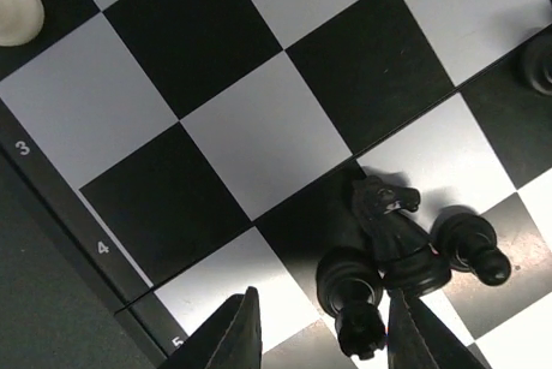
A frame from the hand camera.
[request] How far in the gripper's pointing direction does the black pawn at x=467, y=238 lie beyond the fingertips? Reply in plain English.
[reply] The axial distance from the jaws to the black pawn at x=467, y=238 is 26mm.
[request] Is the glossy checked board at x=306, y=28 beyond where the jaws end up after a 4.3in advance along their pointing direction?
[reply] no
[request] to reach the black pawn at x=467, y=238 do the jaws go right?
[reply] yes
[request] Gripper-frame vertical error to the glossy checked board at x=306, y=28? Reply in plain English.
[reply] For the arm to point straight at the glossy checked board at x=306, y=28, its up/down shift in the gripper frame is 50mm up.
